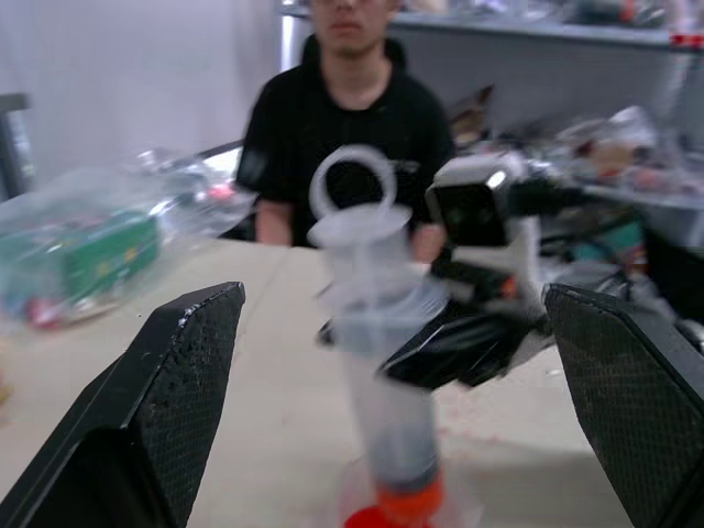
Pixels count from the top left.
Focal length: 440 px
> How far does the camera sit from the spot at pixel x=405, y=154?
89.9 centimeters.
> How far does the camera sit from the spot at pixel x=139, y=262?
53.3 centimeters.
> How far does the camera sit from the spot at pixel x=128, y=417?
5.6 centimeters.
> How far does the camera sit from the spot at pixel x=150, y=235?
54.7 centimeters.
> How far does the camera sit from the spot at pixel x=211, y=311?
8.2 centimeters.
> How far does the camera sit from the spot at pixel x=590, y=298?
8.6 centimeters.
